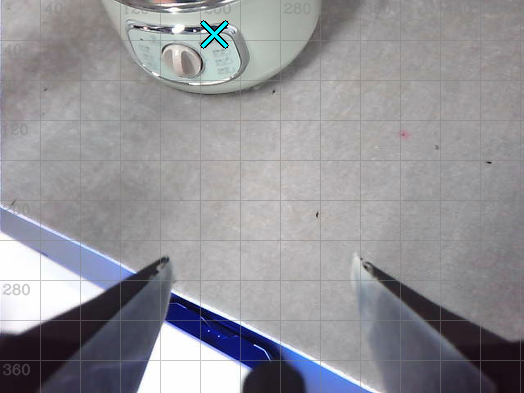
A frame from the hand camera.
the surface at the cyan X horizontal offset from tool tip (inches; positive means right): -1.9
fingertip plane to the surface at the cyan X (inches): 10.1
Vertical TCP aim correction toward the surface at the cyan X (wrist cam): up
